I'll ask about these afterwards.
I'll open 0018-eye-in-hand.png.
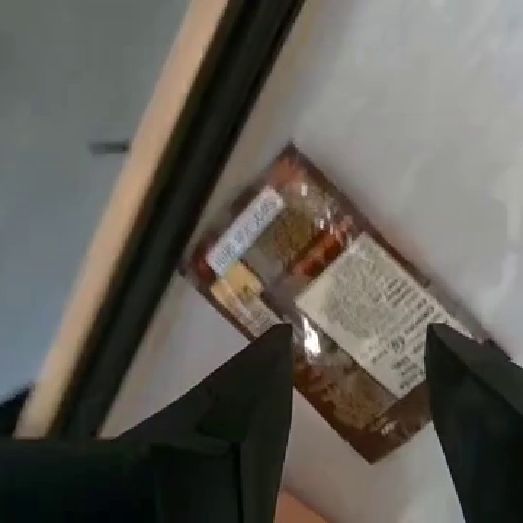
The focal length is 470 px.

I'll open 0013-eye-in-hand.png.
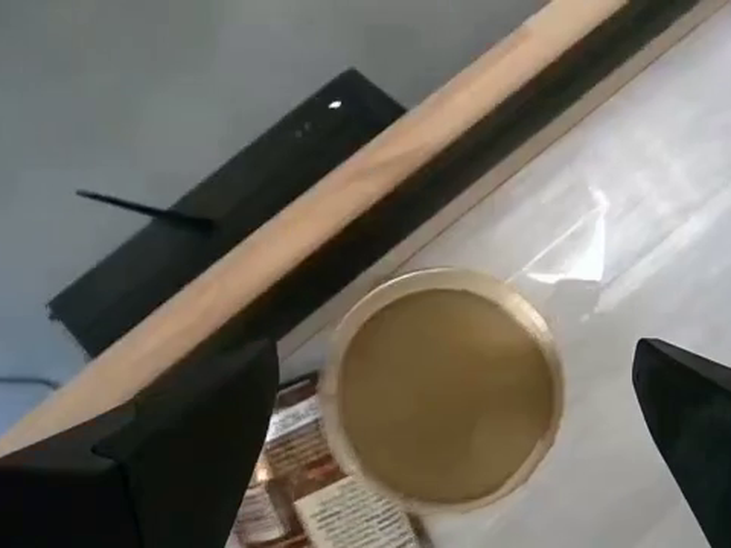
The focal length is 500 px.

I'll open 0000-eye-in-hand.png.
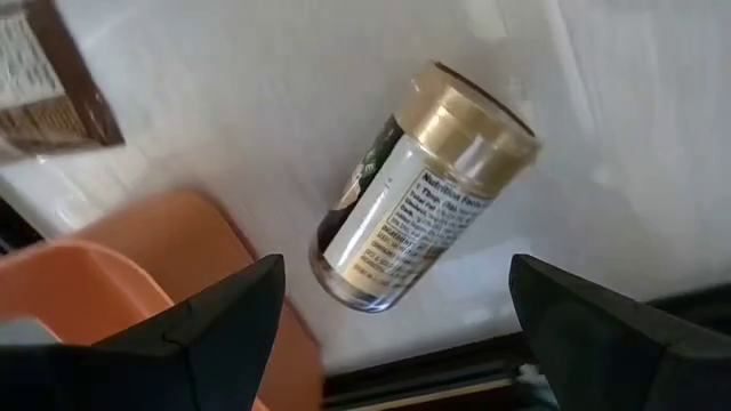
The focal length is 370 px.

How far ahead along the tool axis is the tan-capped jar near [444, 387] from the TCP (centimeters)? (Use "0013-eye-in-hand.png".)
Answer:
0.7 centimeters.
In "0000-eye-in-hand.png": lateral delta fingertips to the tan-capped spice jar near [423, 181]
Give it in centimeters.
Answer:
Right by 1.1 centimeters.
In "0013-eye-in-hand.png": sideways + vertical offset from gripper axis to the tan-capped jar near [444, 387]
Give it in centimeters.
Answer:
Left by 0.3 centimeters, then down by 1.0 centimeters.
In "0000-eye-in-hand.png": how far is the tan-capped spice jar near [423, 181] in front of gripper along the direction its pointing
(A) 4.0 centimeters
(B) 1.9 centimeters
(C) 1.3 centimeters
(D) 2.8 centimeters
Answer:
A
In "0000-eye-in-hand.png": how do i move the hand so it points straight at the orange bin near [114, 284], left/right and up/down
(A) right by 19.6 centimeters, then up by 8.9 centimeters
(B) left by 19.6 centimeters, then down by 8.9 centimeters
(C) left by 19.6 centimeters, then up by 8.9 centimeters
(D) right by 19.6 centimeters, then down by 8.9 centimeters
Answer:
B
